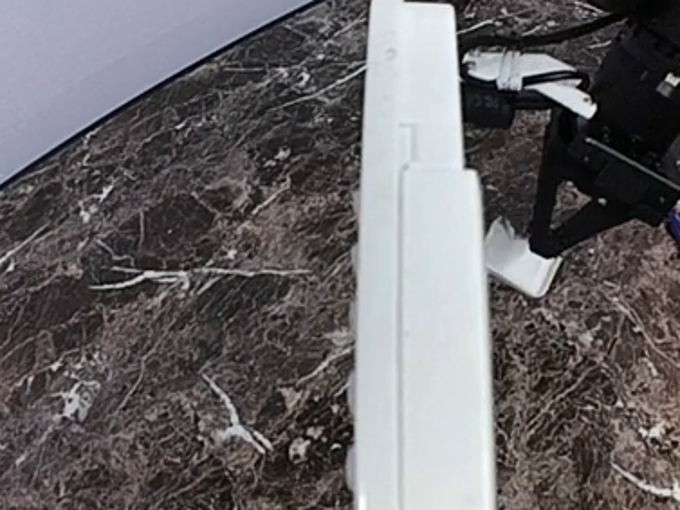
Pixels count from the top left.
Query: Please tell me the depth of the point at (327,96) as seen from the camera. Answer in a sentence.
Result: From where the picture was taken, the point at (327,96) is about 566 millimeters away.
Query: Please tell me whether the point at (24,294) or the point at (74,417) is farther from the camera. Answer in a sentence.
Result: Checking the point at (24,294) against the point at (74,417), the farther from the camera turns out to be the point at (24,294).
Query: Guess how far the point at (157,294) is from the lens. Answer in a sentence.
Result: The estimated depth of the point at (157,294) from the camera is 443 millimeters.
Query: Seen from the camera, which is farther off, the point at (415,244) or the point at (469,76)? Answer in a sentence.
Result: Of the pair the point at (415,244) and the point at (469,76), the one farther out is the point at (469,76).
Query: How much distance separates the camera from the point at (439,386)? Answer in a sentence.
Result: The distance between the lens and the point at (439,386) is 66 millimeters.
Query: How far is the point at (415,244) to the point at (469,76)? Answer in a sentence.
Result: The Euclidean distance from the point at (415,244) to the point at (469,76) measures 259 millimeters.
